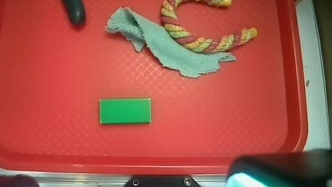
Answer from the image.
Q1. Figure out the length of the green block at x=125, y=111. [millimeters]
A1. 60 mm

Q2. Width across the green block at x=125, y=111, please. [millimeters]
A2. 29 mm

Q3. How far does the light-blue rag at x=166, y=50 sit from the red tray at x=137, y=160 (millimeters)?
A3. 135 mm

